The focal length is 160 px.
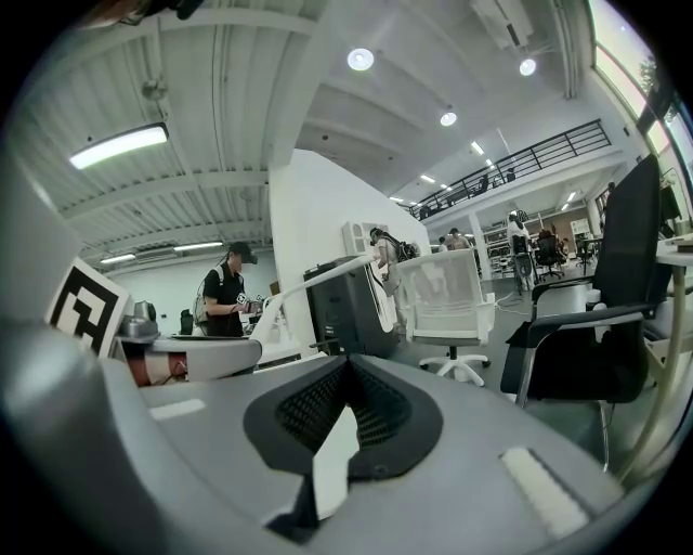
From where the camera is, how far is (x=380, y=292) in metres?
1.574

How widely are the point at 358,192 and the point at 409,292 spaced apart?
2.925m

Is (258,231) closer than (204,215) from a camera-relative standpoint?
No

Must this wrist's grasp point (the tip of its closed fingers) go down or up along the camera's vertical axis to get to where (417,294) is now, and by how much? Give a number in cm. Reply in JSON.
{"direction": "down", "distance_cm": 6.6}

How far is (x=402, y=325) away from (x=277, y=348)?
1.619 meters

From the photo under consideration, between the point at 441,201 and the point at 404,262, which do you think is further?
the point at 441,201

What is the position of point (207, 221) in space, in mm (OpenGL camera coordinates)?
(-2986, 1130, -2754)

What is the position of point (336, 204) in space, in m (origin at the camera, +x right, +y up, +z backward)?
(-0.215, 1.305, -2.879)

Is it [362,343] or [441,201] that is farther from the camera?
[441,201]

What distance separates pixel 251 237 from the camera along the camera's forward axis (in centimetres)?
392.8

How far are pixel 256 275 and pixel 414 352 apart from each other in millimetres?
4218

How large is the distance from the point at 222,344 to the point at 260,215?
12.447 feet

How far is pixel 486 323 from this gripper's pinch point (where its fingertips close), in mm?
946

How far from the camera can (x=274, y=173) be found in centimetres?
164.2

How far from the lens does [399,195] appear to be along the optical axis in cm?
675.8

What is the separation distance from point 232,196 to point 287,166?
1365 millimetres

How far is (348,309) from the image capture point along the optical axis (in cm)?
133.3

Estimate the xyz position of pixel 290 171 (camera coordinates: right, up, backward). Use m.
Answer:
(-0.697, 1.257, -1.743)

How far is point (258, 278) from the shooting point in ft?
13.618

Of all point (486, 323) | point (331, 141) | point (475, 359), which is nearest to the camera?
point (486, 323)

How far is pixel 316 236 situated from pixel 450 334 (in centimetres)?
229.6

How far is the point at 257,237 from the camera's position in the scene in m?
3.963

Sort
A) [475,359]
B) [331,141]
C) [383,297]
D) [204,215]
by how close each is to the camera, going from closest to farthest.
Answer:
[475,359] < [383,297] < [204,215] < [331,141]

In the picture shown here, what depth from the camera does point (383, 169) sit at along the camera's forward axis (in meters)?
5.882

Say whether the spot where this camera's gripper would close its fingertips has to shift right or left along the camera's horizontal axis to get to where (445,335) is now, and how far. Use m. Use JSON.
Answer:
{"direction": "right", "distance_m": 0.548}

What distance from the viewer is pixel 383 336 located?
146.4 centimetres

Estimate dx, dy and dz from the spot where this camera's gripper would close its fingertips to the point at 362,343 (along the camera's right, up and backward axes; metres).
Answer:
(0.126, -0.514, -1.190)
